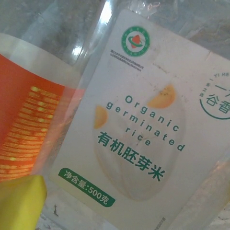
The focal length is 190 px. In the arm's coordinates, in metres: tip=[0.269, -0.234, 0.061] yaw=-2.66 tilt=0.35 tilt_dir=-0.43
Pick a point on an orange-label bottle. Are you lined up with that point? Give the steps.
Orange-label bottle: at (12, 110)
Where the gripper would land: (150, 152)
Offset right in the picture ≈ -0.056 m
Offset up in the picture ≈ 0.038 m
Picture right, in the arm's axes = (cos(yaw), sin(yaw)) = (cos(-2.66), sin(-2.66)) = (-0.886, -0.463)
Picture up, in the arm's axes = (-sin(yaw), cos(yaw)) = (0.463, -0.886)
Move = offset right · picture right + offset up · picture up = -0.056 · (-0.886, -0.463) + 0.038 · (0.463, -0.886) = (0.067, -0.008) m
Target = tip + move = (0.269, -0.234) + (0.067, -0.008) = (0.336, -0.242) m
Length of the move = √(0.067² + (-0.008)²) = 0.067 m
Lined up (within 0.02 m)? 0.067 ≥ 0.02, so no
